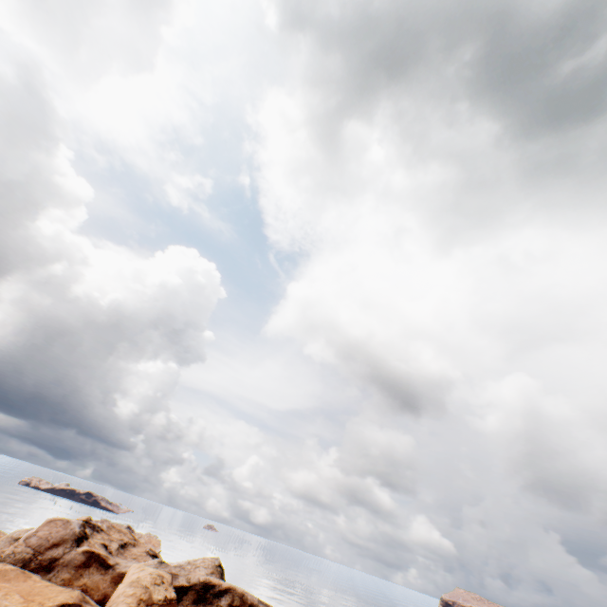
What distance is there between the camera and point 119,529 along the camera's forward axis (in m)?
52.5

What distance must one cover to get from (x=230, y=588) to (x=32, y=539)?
2334cm

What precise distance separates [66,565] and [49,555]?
2477 mm

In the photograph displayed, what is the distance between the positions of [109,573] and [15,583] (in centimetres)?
1449

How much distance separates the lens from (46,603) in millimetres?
20203

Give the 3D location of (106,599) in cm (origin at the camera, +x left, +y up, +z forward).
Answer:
(2029, -3056, 3130)

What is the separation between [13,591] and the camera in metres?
20.7

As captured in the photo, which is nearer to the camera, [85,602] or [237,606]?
[85,602]

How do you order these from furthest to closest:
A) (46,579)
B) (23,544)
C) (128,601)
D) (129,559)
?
(129,559) > (23,544) > (46,579) > (128,601)

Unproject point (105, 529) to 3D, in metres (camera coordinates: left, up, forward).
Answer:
(32.13, -36.75, 49.31)

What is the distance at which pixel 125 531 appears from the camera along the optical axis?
5331cm

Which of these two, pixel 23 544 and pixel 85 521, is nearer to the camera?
pixel 23 544

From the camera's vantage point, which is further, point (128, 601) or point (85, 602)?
point (128, 601)

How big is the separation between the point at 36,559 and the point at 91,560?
5.60m

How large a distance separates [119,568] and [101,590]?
2.33 meters

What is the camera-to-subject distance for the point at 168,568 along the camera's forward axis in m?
35.9

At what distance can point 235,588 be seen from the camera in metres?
35.3

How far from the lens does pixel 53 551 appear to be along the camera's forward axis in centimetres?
3375

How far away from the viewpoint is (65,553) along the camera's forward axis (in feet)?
111

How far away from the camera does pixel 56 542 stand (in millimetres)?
34594

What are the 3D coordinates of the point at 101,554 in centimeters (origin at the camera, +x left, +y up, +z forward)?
(2281, -2826, 3419)

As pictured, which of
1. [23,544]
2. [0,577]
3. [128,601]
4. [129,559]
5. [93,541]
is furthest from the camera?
[129,559]

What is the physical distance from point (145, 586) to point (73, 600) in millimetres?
6756
